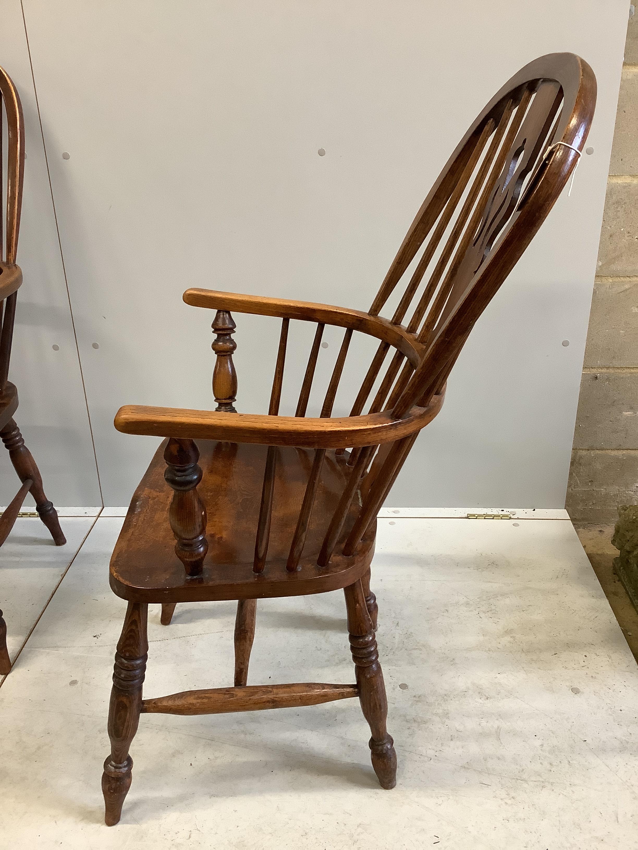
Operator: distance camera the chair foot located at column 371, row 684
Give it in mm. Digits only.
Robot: 1490
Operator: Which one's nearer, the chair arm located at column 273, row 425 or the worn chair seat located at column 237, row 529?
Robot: chair arm
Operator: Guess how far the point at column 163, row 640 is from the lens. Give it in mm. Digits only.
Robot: 1900
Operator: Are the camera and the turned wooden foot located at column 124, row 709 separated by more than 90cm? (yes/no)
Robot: yes
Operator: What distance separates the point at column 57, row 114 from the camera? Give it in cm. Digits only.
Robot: 191.8
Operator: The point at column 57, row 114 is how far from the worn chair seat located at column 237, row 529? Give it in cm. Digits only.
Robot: 106.5
